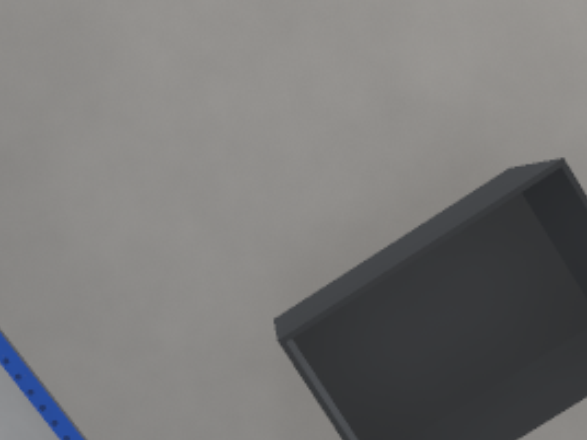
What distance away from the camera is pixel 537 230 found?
26.1 cm

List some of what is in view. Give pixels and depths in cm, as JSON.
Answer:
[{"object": "tray", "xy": [472, 331], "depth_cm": 26.0}]

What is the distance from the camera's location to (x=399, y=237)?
0.261m

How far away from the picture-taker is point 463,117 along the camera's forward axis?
0.262 m

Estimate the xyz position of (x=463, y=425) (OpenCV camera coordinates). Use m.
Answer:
(0.067, 0.081, 0.244)

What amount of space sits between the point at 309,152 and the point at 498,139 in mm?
77

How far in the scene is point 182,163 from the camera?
25.5cm

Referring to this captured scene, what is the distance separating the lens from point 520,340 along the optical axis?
26.1 cm

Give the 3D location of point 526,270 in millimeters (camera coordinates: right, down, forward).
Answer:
(96, 21, 261)

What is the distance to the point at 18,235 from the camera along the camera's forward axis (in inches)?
9.86

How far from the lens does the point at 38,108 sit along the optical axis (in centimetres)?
25.1

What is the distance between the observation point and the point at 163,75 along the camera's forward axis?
25.4cm
